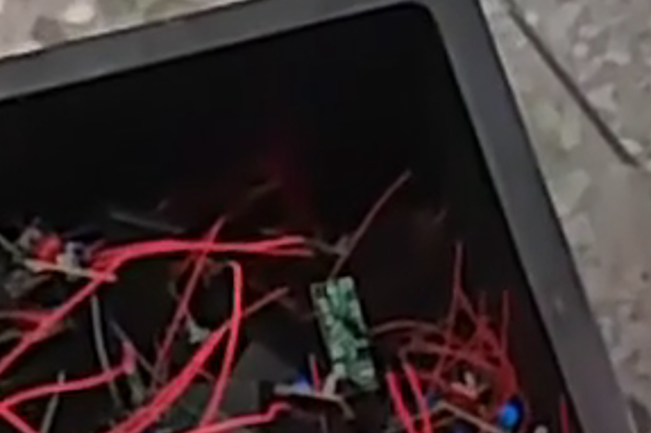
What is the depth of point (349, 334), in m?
0.604
